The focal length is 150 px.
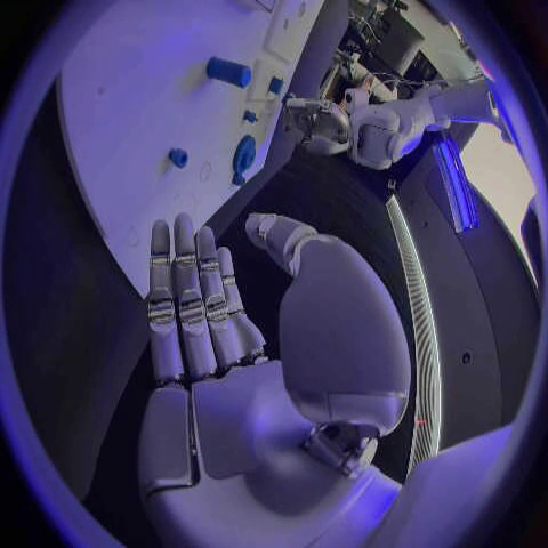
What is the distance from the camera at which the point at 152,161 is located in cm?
9.3

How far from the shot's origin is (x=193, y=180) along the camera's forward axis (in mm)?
166

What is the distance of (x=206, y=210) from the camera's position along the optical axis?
238 millimetres

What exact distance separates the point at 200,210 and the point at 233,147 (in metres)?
0.097

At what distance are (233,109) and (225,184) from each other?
0.116 metres

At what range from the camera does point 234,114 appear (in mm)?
163

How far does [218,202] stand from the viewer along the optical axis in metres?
0.268

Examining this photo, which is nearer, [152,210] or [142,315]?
[152,210]

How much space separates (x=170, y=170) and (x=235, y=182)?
0.169m

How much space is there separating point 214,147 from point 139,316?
22.3cm

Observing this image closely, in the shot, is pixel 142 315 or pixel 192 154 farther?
pixel 142 315

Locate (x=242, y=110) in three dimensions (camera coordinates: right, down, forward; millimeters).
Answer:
(-40, -187, 172)

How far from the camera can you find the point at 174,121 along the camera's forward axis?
9.0 cm

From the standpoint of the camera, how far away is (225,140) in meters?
0.182

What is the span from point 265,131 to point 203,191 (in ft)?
0.664

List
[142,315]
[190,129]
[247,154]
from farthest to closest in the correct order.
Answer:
1. [247,154]
2. [142,315]
3. [190,129]

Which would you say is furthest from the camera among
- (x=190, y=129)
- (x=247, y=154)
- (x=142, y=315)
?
(x=247, y=154)

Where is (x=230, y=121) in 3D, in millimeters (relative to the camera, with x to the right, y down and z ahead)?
(-55, -163, 164)

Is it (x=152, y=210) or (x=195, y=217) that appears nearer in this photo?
(x=152, y=210)

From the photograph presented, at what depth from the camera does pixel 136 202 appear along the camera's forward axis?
0.098 m

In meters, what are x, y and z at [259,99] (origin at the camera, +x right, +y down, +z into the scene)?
(-0.018, -0.226, 0.191)

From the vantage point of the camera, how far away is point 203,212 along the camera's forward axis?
0.771ft

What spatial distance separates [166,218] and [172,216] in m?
0.012
